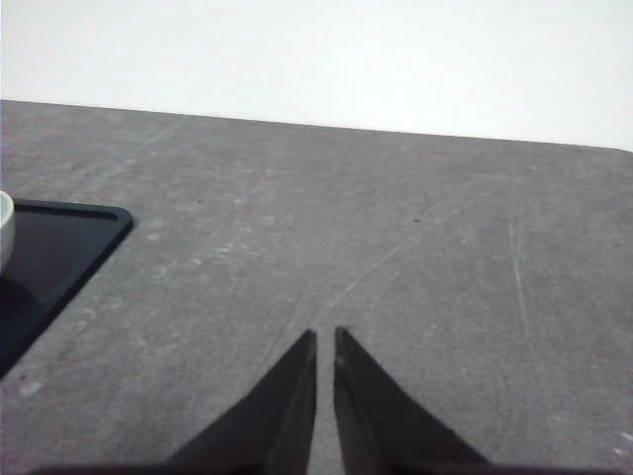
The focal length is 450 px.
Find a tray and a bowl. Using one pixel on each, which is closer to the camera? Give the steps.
Tray: at (64, 239), depth ~ 38.2 cm
Bowl: at (7, 212), depth ~ 29.8 cm
Compare the depths: 29.8 < 38.2
Closer to the camera: bowl
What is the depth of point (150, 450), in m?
0.230
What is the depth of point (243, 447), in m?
0.070
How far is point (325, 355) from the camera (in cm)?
29.3
